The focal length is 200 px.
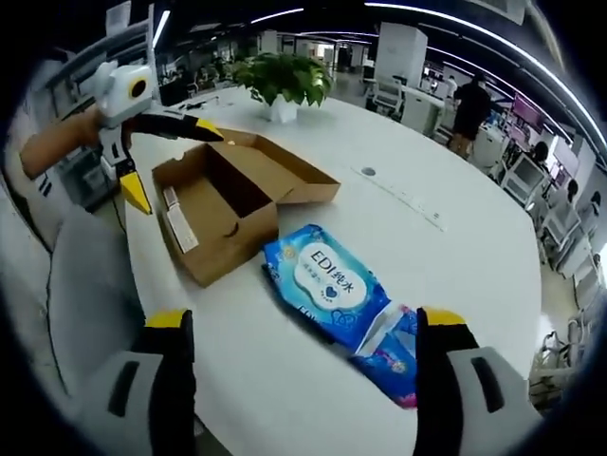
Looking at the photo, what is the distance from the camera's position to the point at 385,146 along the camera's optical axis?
63.2 cm

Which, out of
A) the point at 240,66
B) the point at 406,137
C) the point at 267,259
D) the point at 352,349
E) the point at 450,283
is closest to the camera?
the point at 352,349

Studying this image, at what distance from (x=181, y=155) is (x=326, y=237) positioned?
57.4cm

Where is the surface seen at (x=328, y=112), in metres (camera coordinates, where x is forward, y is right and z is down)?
(0.850, 0.119, -0.539)

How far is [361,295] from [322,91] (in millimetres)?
685

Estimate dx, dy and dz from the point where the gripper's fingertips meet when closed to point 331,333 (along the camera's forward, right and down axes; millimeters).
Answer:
(85, 22, 76)

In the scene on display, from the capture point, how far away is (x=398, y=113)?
250.4 centimetres

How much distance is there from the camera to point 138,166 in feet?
1.729

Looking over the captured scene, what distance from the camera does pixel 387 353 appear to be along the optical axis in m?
0.185

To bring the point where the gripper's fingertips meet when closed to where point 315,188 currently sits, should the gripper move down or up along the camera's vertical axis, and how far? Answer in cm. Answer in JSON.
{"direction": "up", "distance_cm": 11.3}

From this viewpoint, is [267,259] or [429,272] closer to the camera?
[267,259]

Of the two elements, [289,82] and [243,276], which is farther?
[289,82]

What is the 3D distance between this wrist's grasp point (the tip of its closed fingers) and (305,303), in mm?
118

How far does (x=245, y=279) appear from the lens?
29.3cm

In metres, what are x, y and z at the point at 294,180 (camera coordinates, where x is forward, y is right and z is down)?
(0.433, -0.021, -0.098)

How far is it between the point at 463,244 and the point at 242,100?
1.302m

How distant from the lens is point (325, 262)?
0.275m

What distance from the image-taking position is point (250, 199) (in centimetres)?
34.0

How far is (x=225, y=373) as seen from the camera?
19.4 centimetres

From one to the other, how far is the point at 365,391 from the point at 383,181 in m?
0.462

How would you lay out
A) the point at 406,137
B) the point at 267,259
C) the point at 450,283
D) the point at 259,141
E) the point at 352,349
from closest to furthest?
1. the point at 352,349
2. the point at 267,259
3. the point at 450,283
4. the point at 259,141
5. the point at 406,137

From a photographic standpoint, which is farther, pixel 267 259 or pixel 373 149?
pixel 373 149

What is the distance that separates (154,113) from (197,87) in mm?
5830

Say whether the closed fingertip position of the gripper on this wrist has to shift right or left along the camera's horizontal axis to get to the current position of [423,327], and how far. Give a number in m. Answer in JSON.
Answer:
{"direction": "right", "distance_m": 0.049}

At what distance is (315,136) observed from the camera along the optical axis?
0.642 m

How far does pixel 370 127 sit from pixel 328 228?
2.019ft

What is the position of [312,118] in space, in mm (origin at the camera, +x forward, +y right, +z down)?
(776, 37, -458)
